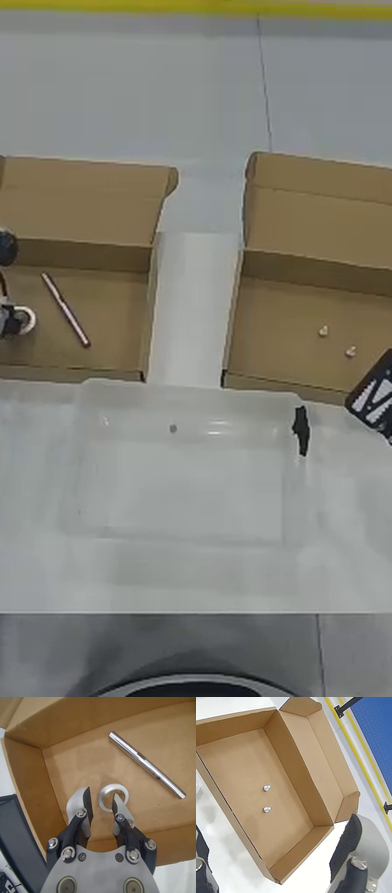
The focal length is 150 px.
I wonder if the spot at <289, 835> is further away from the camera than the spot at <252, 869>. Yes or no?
yes
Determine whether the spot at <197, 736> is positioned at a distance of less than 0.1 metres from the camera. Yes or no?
no
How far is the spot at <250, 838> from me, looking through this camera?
0.316 metres
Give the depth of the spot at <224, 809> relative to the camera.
0.283 metres
